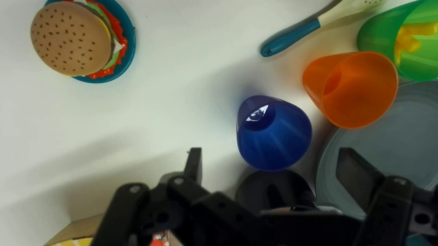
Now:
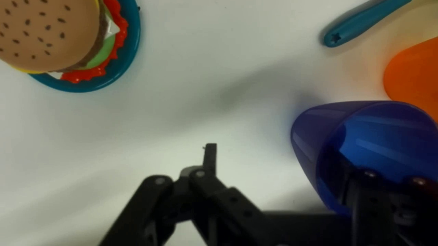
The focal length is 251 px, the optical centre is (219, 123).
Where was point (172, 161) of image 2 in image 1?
[158, 129]
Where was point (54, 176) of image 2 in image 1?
[78, 136]
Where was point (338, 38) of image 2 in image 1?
[269, 51]
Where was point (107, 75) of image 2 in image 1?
[114, 73]
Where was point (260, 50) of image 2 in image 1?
[217, 57]
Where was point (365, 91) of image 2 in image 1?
[290, 86]
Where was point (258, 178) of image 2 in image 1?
[216, 142]
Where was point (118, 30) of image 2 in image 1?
[121, 47]
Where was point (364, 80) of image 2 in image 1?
[289, 79]
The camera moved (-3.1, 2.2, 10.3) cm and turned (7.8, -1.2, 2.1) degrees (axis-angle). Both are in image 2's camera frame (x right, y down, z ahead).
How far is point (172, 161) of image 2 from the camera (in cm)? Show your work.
Match in image 1: (158, 129)
Lens distortion: small
With the camera's turn undone = (158, 129) rotated by (-7.8, 1.2, -2.1) degrees = (164, 166)
Shift in x = 164 - 172 = -8 px, too small to triangulate
Depth by eye ≈ 21.9 cm
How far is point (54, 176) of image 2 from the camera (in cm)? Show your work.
Match in image 1: (78, 136)
Lens distortion: small
With the camera's turn undone = (78, 136) rotated by (-7.8, 1.2, -2.1) degrees = (84, 176)
Shift in x = 84 - 54 = 30 px
Pixels from centre = 84 - 219 = -135 px
Depth = (focal length · move right - pixels from centre · move ahead) / shift = (251 · (-3.1) - (-135) · 10.3) / 30 = (-778.1 - (-1390.5)) / 30 = 612.4 / 30 = 20.4 cm
